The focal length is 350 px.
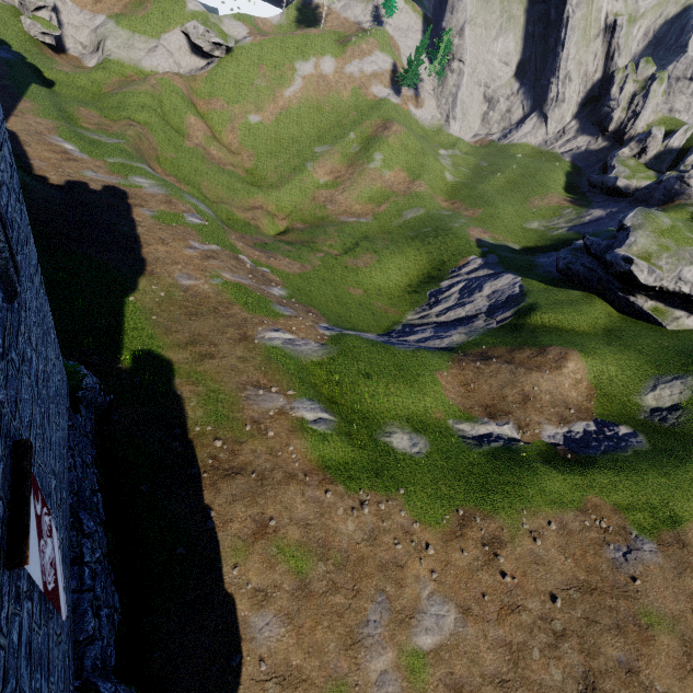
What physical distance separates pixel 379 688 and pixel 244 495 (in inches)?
295

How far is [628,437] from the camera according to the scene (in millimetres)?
20903

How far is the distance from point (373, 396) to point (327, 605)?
1131cm

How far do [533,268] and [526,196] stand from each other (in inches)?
1021

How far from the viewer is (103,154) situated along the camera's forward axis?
1329 inches

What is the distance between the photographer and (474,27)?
6472 cm

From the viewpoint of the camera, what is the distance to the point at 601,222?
47.5 meters

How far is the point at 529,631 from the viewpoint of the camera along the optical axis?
12.9m

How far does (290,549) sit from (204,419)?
22.4 feet

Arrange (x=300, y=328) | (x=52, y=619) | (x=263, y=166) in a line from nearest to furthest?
(x=52, y=619) < (x=300, y=328) < (x=263, y=166)

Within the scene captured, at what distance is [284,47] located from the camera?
58870mm

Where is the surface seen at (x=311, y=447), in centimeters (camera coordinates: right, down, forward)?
(-167, 479, 1660)

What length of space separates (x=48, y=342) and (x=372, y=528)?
12840 mm

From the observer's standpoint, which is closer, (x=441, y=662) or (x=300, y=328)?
(x=441, y=662)

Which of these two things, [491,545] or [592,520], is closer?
[491,545]

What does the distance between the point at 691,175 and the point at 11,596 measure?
64.1 metres

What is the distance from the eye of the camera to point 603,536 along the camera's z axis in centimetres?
1570

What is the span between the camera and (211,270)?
26.5 metres

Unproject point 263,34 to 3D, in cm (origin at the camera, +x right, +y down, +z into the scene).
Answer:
(-1401, -5246, 5923)

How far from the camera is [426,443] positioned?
63.0 feet

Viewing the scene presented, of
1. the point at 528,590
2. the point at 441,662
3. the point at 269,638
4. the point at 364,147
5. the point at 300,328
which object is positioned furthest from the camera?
the point at 364,147

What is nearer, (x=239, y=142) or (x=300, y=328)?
(x=300, y=328)

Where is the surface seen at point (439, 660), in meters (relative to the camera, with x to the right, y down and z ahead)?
(3.18, 10.74, 11.91)
